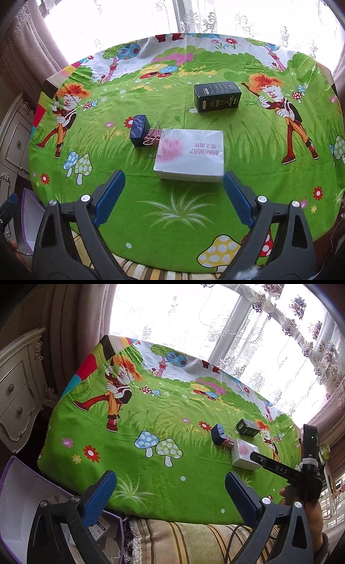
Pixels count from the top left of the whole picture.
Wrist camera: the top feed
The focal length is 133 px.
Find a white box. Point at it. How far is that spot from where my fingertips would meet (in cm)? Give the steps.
Where the fingertips would meet: at (175, 170), depth ≈ 12.9 cm
White box: at (189, 155), depth ≈ 16.4 cm
Ahead = object depth − fingertip depth = 16.4 − 12.9 = 3.5 cm
Right of the fingertips ≈ 1.8 cm
Down from the fingertips ≈ -0.9 cm
Straight-line distance = √(ahead² + right² + down²) = √(3.5² + 1.8² + (-0.9)²) = 4.0 cm
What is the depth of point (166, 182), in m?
0.184
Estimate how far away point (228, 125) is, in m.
0.219
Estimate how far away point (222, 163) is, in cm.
15.2
